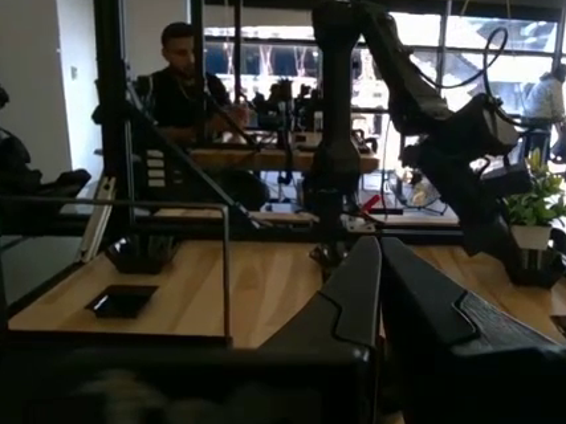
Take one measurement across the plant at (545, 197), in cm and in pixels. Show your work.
True span ≈ 10.4 cm
Edge pixels: (520, 224), (563, 180)
Span in pixels = √((563 − 520)² + (224 − 180)²) = 62 px
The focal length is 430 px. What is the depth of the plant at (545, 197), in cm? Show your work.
Depth = focal length × true span / span in pixels = 430 × 10.4 / 62 = 72.1 cm
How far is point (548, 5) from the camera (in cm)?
434.5
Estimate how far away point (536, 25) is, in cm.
437.5
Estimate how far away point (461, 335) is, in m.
0.062
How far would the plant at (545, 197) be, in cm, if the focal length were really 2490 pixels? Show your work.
Depth = focal length × true span / span in pixels = 2490 × 10.4 / 62 = 417.7 cm
